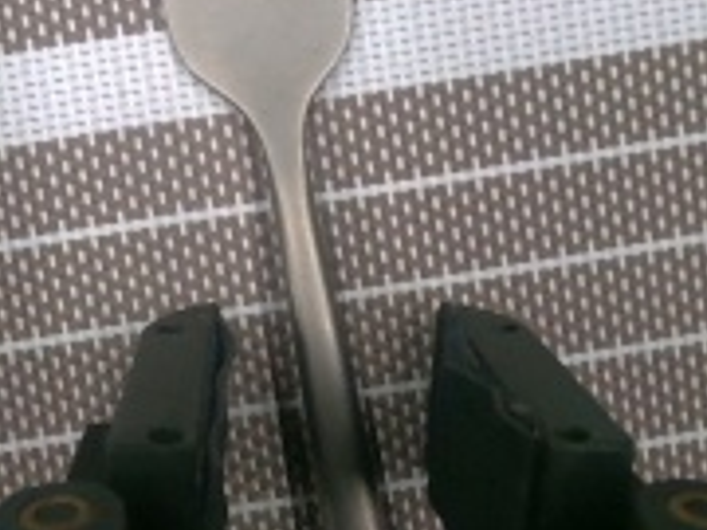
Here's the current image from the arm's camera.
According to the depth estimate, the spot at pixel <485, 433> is 3.1 inches from the camera.
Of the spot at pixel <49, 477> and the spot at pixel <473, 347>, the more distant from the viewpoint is the spot at pixel <49, 477>.
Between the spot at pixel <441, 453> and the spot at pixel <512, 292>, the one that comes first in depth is the spot at pixel <441, 453>.
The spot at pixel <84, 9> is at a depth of 4.1 inches.
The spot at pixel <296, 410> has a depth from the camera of 4.3 inches.
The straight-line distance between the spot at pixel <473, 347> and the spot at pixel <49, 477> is 2.3 inches.
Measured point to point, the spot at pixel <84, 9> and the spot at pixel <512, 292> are 2.5 inches apart.
